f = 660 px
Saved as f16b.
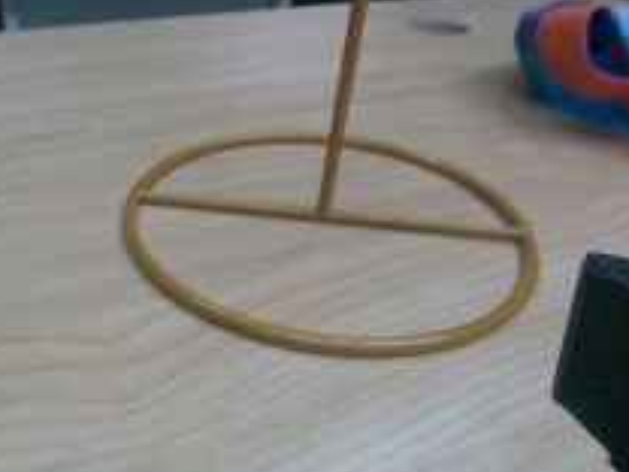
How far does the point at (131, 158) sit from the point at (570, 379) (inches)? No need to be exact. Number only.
9
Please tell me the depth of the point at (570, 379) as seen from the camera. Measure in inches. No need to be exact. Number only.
4
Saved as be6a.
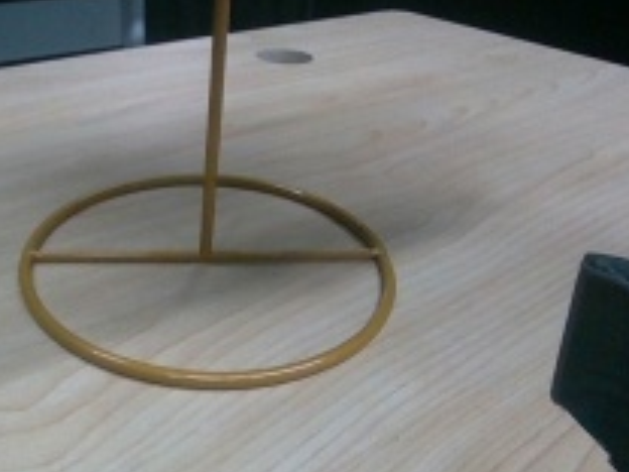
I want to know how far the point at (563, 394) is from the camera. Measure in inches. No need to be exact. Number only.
4
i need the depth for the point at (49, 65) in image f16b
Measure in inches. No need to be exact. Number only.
16
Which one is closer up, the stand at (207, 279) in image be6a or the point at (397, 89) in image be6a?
stand at (207, 279) in image be6a
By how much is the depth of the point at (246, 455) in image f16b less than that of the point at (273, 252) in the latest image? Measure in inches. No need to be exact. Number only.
5
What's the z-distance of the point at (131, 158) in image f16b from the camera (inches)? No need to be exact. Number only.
12
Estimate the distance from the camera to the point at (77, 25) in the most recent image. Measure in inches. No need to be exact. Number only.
68
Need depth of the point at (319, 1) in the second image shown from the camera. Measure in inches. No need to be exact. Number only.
66
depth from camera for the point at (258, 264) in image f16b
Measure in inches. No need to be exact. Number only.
9
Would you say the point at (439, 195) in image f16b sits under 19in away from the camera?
Yep.
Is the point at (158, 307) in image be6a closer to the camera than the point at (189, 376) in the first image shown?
Nope.
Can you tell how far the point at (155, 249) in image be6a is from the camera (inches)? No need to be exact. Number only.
11
